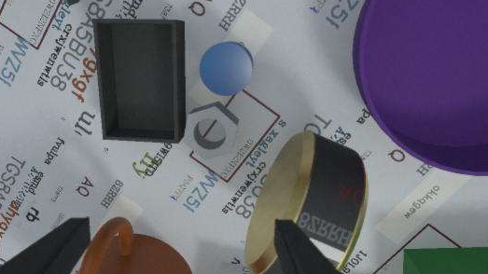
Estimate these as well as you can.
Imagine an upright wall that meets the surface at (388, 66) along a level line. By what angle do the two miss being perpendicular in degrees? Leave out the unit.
0
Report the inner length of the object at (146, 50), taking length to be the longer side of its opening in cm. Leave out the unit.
7
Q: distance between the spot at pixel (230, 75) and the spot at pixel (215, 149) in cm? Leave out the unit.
5
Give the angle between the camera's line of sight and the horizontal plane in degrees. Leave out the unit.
72
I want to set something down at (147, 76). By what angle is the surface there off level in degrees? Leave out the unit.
0
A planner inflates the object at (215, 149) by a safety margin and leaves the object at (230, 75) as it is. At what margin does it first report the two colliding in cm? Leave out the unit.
1
